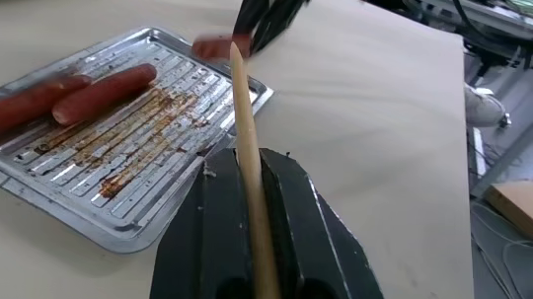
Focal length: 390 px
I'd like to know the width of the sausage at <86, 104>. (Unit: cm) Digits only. 1.7
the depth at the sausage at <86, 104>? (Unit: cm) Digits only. 24.1
